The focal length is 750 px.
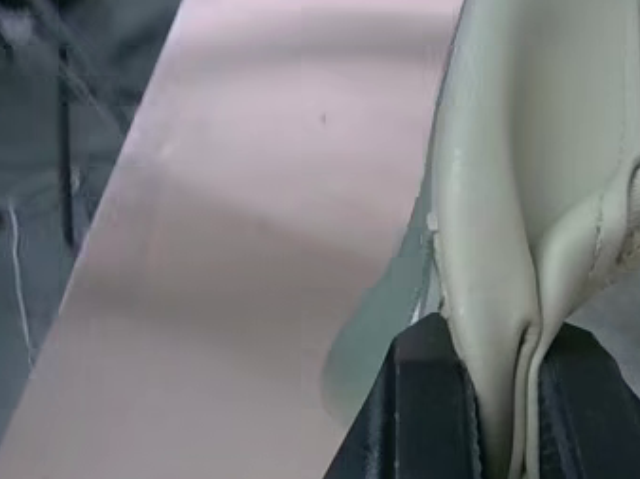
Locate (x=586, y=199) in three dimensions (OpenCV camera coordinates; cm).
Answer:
(3.1, -0.5, 8.5)

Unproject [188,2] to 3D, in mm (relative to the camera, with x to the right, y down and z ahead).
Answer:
(-87, -159, 523)

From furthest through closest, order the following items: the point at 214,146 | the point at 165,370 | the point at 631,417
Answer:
the point at 214,146
the point at 165,370
the point at 631,417

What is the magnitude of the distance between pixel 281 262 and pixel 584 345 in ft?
0.793

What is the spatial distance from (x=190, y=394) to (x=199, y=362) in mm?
14

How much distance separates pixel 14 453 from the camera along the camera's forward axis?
24.9cm

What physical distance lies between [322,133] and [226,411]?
6.88 inches

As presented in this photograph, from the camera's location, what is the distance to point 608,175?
0.087m

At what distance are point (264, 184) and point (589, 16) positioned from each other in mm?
257

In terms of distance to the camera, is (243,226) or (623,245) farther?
(243,226)

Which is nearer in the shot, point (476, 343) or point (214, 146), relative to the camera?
point (476, 343)

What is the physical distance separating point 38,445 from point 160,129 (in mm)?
191

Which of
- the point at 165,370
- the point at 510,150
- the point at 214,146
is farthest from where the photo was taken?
the point at 214,146

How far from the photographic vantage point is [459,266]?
0.247ft

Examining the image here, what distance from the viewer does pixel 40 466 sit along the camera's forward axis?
245 mm

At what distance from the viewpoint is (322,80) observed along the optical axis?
42.8 cm

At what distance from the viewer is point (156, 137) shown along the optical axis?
0.393m

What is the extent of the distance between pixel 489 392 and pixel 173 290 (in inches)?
9.67

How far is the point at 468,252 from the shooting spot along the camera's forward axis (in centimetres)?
7.6

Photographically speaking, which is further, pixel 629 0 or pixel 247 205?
pixel 247 205

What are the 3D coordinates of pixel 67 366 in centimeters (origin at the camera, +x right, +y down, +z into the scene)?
(-8.9, 4.5, 27.7)

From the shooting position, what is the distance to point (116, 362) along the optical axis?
0.277m

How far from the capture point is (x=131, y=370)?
0.899 feet
